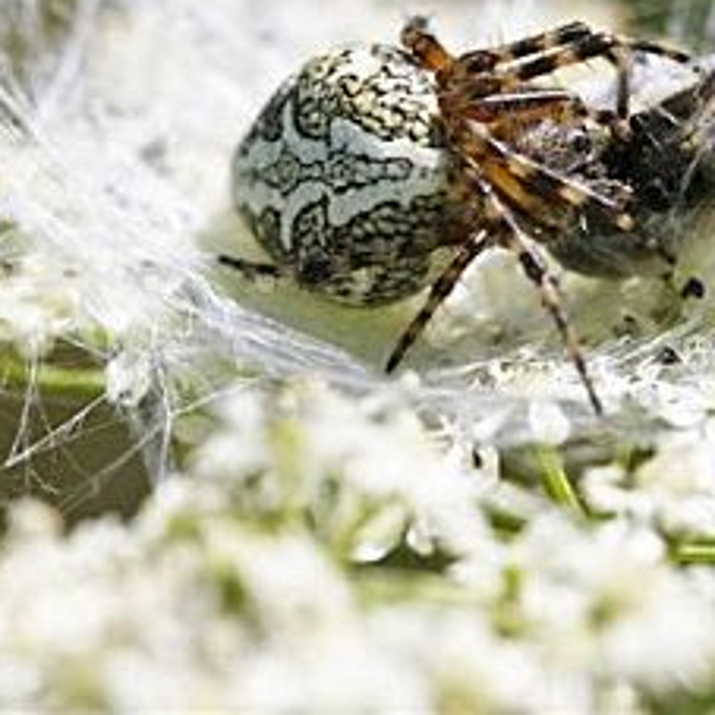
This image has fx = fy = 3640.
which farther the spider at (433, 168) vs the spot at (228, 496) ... spider at (433, 168)
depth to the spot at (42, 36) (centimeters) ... 14.2
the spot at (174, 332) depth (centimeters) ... 11.3
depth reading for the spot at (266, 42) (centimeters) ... 14.0
